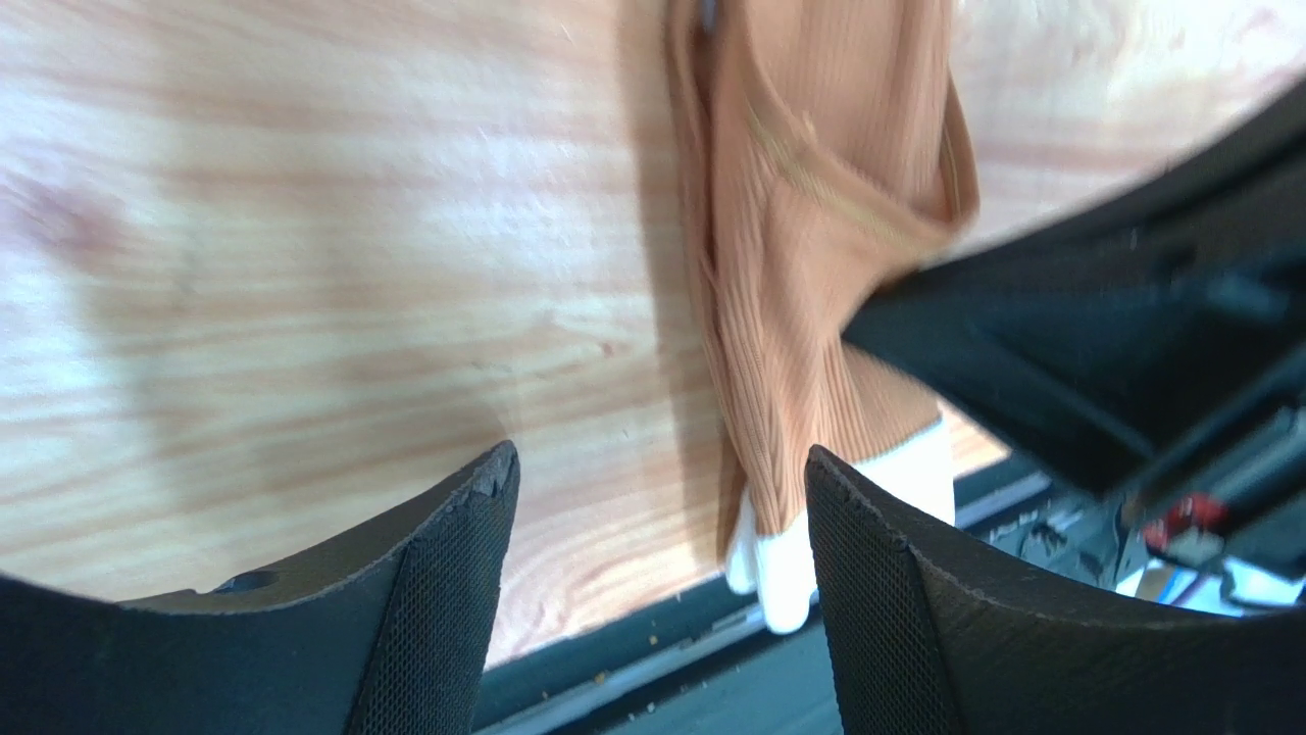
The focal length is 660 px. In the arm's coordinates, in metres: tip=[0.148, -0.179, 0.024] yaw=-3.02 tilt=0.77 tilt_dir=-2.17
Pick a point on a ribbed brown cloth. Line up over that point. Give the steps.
Ribbed brown cloth: at (827, 159)
Where the gripper would land: (612, 425)
Gap right in the picture ≈ 0.040 m
Gap up in the picture ≈ 0.064 m
Picture right, in the arm's axes = (cos(yaw), sin(yaw)) = (cos(-3.02), sin(-3.02)) = (-0.993, -0.121)
Picture up, in the arm's axes = (-sin(yaw), cos(yaw)) = (0.121, -0.993)
Move = gap right × picture right + gap up × picture up = 0.040 × (-0.993, -0.121) + 0.064 × (0.121, -0.993) = (-0.032, -0.068) m
New position = tip + move = (0.148, -0.179) + (-0.032, -0.068) = (0.116, -0.247) m
Distance to move = √((-0.032)² + (-0.068)²) = 0.075 m
Lined up before moving (within 0.02 m)? 0.075 ≥ 0.02, so no
